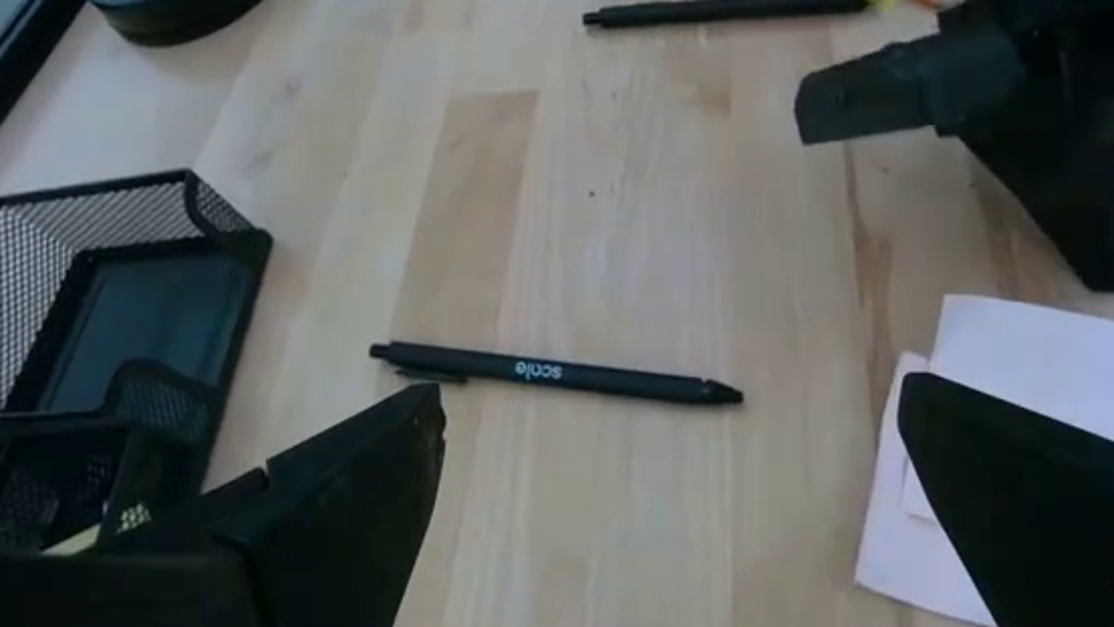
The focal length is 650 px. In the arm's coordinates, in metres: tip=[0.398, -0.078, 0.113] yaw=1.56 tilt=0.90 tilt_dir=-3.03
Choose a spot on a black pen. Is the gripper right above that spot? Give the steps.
Black pen: at (428, 361)
Where the gripper would land: (697, 532)
Error right in the picture: about -0.100 m
Error up in the picture: about 0.065 m
Picture right, in the arm's axes = (cos(yaw), sin(yaw)) = (cos(1.56), sin(1.56)) = (0.011, 1.000)
Picture up, in the arm's axes = (-sin(yaw), cos(yaw)) = (-1.000, 0.011)
Move = error right * picture right + error up * picture up = -0.100 * (0.011, 1.000) + 0.065 * (-1.000, 0.011) = (-0.066, -0.099) m
Goal = tip + move = (0.398, -0.078) + (-0.066, -0.099) = (0.332, -0.177) m
Distance to move = sqrt((-0.066)^2 + (-0.099)^2) = 0.119 m
Lined up (within 0.02 m)? 0.119 >= 0.02, so no
